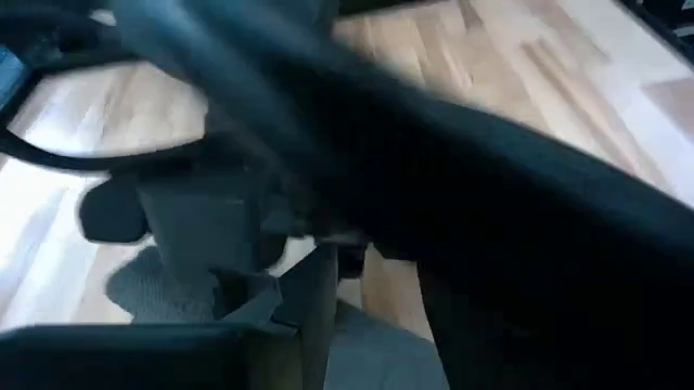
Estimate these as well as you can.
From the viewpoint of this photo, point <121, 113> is 0.39 meters away.
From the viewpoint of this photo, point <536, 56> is 0.33 meters away.
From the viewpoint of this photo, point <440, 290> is 0.09 meters away.
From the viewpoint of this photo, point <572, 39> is 0.34 meters away.
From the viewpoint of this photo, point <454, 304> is 0.08 meters away.
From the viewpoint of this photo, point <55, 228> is 0.31 meters away.
